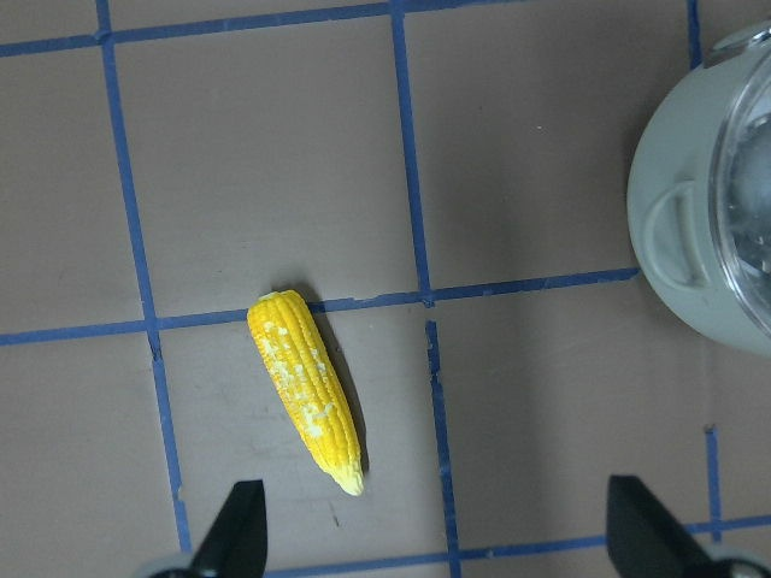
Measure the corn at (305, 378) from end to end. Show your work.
Physical span: about 19.0 cm
Opposite edges: (268, 295), (357, 495)
Span in the image = sqrt((357 - 268)^2 + (495 - 295)^2) = 219 px
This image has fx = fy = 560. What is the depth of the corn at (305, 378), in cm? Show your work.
Depth = focal length * physical span / span in the image = 560 * 19.0 / 219 = 48.6 cm
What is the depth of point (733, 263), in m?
0.35
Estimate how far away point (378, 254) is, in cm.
48.3
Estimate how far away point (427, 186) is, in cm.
47.6
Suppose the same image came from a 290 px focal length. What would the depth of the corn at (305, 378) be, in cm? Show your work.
Depth = focal length * physical span / span in the image = 290 * 19.0 / 219 = 25.2 cm
